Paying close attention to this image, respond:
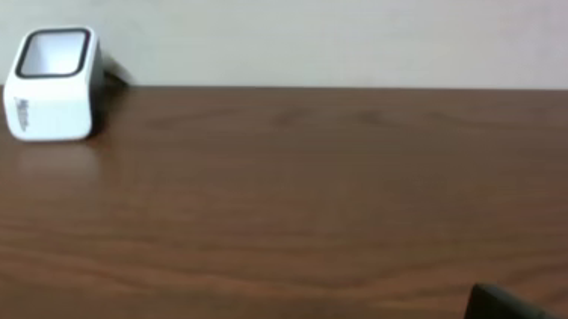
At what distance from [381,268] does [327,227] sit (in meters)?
0.053

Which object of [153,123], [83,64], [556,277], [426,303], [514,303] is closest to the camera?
[514,303]

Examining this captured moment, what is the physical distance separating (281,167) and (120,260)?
6.75 inches

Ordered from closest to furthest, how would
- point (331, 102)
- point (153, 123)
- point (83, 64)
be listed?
1. point (83, 64)
2. point (153, 123)
3. point (331, 102)

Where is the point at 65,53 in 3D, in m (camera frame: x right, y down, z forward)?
(-0.225, -0.110, 0.477)

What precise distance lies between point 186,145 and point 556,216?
312mm

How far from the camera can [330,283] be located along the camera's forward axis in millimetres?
329

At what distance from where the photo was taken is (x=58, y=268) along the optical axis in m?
0.327

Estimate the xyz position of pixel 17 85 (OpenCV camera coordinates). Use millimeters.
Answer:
(-257, -72, 439)

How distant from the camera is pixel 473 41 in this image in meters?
0.574

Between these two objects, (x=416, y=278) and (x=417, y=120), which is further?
(x=417, y=120)

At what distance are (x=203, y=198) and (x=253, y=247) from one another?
73mm

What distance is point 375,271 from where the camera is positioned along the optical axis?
0.341 m

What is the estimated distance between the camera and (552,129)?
0.527m

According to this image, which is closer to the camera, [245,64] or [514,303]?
[514,303]

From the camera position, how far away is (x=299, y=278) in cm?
33.0

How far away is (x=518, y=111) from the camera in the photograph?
0.559 m

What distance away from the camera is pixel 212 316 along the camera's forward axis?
30.0 cm

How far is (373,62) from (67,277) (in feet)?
1.350

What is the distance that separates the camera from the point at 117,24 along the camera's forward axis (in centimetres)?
55.3

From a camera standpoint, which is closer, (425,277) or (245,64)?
(425,277)

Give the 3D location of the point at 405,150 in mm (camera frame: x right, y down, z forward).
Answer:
(110, -8, 481)
